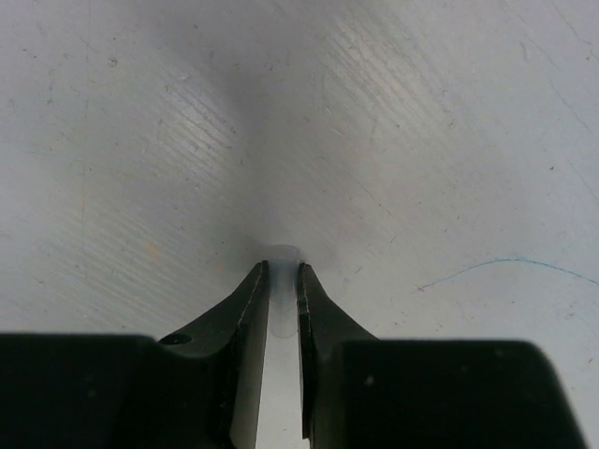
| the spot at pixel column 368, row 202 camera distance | 0.138 meters |
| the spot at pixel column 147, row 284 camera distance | 0.153 meters |
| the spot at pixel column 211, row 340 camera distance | 0.072 meters |
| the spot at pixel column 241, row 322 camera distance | 0.085 meters |
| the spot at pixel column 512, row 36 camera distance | 0.112 meters |
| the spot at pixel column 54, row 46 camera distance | 0.109 meters |
